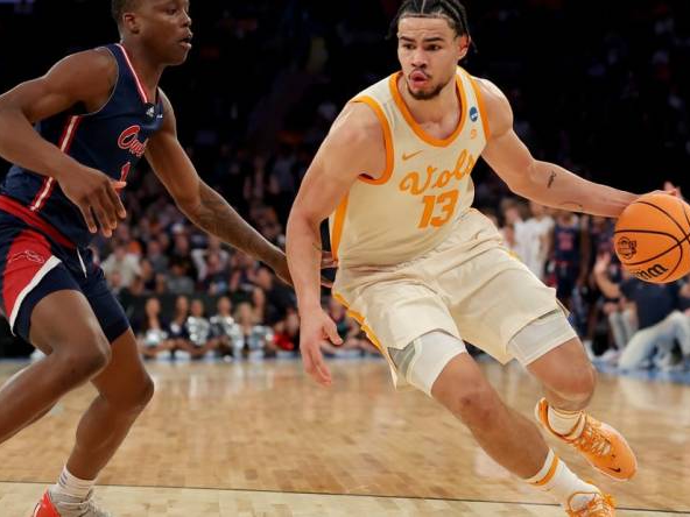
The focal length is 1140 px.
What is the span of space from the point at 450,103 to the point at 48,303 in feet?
5.35

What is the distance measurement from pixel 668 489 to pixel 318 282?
2.18m

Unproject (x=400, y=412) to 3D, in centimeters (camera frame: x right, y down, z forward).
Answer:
(41, 114, 849)

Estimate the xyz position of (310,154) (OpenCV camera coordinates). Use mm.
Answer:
(-614, -1861, 20398)

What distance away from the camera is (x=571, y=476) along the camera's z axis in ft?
13.1

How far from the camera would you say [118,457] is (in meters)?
6.16

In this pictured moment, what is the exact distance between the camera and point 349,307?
4388 mm

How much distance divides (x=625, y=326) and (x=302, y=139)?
866 centimetres

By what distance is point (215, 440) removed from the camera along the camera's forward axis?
6.86 meters

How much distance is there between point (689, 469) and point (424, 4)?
296 centimetres

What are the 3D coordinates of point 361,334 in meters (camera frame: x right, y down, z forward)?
(0.24, 1.07, 16.07)

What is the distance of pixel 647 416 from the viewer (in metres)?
8.31

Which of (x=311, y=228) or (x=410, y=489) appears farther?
(x=410, y=489)

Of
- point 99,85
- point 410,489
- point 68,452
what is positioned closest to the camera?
point 99,85

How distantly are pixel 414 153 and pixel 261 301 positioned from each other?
11.5 meters

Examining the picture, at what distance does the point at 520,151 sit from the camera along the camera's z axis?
4.60m

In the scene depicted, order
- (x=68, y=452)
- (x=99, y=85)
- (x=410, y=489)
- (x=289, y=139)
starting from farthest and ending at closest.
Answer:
(x=289, y=139) → (x=68, y=452) → (x=410, y=489) → (x=99, y=85)

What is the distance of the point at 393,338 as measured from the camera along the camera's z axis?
159 inches

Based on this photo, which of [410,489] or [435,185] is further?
[410,489]

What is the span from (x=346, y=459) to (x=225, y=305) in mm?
9357

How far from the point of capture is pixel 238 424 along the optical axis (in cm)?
773

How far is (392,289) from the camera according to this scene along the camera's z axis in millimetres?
4191
